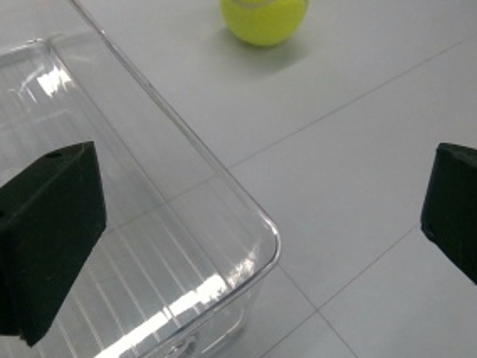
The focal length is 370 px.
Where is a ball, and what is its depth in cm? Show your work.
Position in the image: (266, 15)
Opposite edges: (224, 18), (303, 18)
Apparent size = 303 - 224 = 79 px
Physical size ~ 5.7 cm
Depth = focal length * physical size / apparent size = 370 * 5.7 / 79 = 26.7 cm
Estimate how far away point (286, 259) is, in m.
0.185
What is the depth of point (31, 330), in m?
0.069
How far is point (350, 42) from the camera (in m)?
0.306
